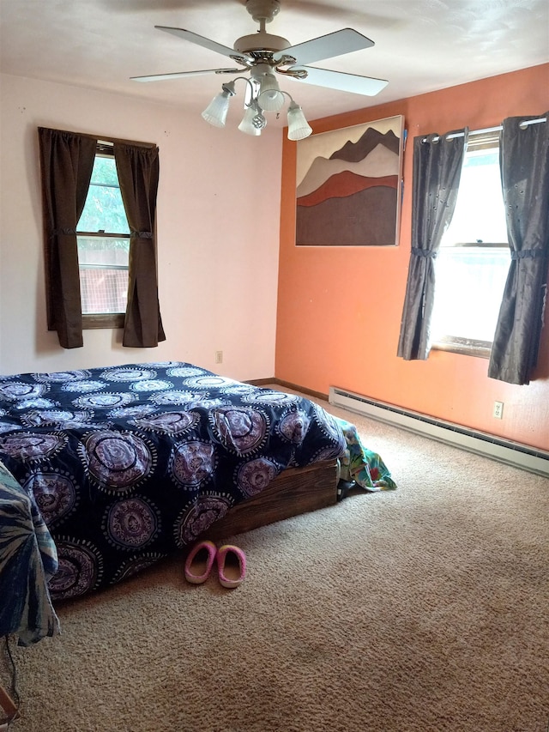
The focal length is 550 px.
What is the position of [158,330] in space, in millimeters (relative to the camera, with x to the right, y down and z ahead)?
(-921, -279, 4379)

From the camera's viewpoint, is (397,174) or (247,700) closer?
(247,700)

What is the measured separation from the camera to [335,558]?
2.31 meters

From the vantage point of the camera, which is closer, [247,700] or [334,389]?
[247,700]

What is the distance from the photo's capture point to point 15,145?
3.67m

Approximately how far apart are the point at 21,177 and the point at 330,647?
3.47 m

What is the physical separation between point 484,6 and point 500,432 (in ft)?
7.62

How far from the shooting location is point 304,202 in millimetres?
4645

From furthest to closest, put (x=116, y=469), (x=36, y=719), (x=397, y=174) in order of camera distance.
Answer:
(x=397, y=174)
(x=116, y=469)
(x=36, y=719)

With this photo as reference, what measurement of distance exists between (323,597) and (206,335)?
305 cm

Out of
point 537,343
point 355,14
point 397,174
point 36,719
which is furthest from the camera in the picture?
point 397,174

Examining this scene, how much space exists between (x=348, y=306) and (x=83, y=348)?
207 cm

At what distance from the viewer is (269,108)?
239 centimetres

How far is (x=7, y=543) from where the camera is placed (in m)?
1.32

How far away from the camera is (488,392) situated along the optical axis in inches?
139

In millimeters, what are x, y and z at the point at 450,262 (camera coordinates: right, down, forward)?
(1190, -701, 3730)

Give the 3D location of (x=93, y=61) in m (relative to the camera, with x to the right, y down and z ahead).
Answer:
(-1.06, -1.78, 3.23)

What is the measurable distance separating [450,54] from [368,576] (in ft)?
8.81

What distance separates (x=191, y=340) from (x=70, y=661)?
3188 millimetres

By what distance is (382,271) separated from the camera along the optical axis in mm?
4129

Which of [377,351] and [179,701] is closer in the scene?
[179,701]

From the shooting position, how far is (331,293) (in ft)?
15.0

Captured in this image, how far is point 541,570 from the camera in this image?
2.24 metres
